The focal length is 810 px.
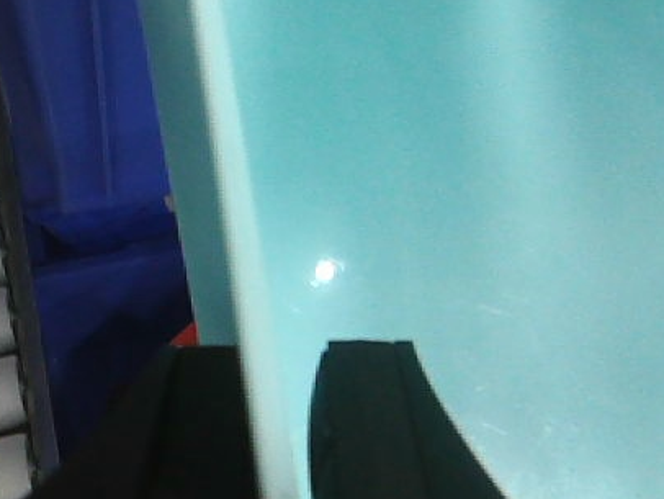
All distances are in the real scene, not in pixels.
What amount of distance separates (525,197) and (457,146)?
0.077 ft

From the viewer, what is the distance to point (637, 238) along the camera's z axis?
9.24 inches

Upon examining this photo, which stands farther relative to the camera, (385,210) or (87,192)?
(87,192)

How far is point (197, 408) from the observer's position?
0.10m

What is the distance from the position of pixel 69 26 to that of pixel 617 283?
23.1 cm

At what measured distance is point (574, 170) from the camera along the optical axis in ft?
0.76

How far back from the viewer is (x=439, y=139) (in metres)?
0.22

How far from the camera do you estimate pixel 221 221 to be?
0.372 ft

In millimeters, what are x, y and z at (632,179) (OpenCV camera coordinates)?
(85, -21, 238)

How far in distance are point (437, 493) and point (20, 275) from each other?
346 mm

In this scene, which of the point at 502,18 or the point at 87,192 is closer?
the point at 502,18

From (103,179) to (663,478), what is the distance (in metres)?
0.33

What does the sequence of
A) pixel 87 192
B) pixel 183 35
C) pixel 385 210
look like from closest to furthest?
pixel 183 35 → pixel 385 210 → pixel 87 192

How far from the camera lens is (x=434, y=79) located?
0.737 feet

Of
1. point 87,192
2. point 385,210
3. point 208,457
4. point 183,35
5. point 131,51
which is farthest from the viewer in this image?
point 87,192

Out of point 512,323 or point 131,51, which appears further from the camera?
point 131,51

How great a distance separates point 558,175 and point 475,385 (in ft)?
0.21

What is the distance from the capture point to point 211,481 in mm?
87

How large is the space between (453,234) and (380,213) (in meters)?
0.02

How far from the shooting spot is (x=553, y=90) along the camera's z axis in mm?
236

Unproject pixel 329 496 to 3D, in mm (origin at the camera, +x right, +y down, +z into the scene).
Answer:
(0, 23, 80)

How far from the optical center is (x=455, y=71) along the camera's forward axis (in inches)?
8.94

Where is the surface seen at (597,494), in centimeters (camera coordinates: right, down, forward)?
(6.6, 6.1, 21.7)
